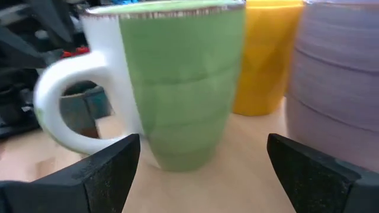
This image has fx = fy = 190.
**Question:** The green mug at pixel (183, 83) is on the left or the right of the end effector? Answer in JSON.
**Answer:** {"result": "left"}

